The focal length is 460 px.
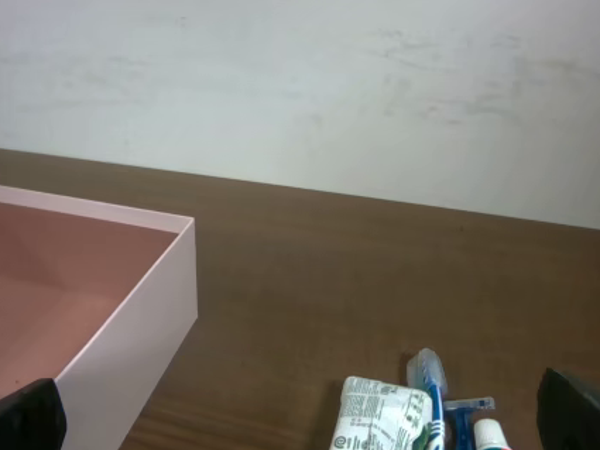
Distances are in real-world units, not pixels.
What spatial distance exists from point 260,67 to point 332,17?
104 millimetres

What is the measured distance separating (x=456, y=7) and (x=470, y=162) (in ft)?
0.599

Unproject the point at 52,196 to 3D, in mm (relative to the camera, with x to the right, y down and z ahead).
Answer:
(-191, -22, 346)

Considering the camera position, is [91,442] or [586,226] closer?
[91,442]

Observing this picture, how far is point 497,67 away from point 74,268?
1.628 feet

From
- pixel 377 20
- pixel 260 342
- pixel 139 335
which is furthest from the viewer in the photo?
pixel 377 20

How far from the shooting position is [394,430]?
25.4 cm

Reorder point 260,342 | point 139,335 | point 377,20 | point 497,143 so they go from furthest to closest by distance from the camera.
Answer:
point 497,143
point 377,20
point 260,342
point 139,335

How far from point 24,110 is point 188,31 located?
0.279 metres

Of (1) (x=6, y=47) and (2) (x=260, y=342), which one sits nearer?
(2) (x=260, y=342)

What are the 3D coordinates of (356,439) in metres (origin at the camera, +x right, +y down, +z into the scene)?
(0.030, 0.116, 0.246)

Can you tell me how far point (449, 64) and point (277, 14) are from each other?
0.689 ft

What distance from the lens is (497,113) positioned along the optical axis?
55.9cm

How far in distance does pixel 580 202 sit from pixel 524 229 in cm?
8.2

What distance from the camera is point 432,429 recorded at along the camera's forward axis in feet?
0.892

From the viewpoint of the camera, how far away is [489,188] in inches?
23.64

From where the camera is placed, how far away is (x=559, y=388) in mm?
83

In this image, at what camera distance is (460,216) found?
23.69 inches

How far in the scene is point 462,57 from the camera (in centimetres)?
53.7

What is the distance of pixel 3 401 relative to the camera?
0.244 ft

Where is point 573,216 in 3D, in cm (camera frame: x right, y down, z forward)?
(35.3, -1.1, 60.1)

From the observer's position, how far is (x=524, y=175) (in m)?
0.587

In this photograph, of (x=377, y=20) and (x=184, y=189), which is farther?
(x=184, y=189)
